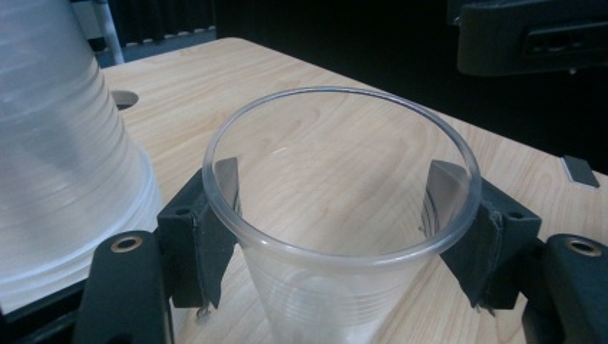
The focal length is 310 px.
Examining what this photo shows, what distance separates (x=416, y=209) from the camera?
109mm

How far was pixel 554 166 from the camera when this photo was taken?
12.04 inches

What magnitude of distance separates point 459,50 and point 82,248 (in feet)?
0.468

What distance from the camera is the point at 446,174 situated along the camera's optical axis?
9.1 centimetres

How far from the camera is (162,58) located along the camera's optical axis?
1.392 ft

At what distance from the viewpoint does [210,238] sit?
0.250 feet

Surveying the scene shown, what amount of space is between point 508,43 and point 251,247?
10.5cm

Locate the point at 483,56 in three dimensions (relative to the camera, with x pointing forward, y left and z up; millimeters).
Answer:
(107, -63, 40)

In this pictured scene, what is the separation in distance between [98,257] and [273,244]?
0.118 feet

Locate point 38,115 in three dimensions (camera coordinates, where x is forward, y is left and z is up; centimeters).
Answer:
(7.1, 6.1, 1.3)

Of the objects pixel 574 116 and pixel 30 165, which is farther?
pixel 574 116

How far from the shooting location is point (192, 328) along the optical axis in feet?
0.524

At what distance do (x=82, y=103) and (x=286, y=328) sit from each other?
8.8 centimetres

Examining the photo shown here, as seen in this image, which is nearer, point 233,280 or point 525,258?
point 525,258

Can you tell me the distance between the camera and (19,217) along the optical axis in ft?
0.243

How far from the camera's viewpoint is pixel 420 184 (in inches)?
4.14

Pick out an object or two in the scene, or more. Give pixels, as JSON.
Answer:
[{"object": "single clear plastic cup", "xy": [337, 294]}]

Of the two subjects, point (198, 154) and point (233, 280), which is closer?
point (233, 280)
